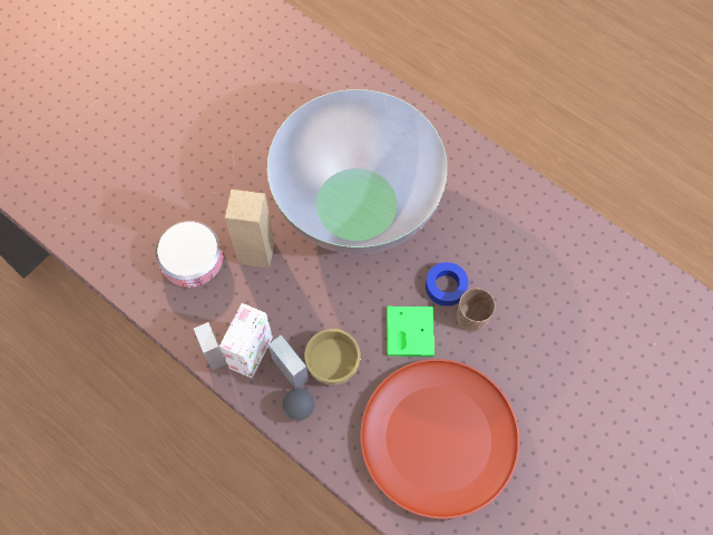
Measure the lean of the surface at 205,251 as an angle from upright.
90°
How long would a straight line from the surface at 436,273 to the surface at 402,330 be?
8.8 cm
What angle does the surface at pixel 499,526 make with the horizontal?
0°
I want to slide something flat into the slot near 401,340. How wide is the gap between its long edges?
1.2 cm
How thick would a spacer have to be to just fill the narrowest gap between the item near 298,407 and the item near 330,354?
1.8 cm
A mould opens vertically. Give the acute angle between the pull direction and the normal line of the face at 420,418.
0°
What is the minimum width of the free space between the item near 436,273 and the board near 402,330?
0.9 cm
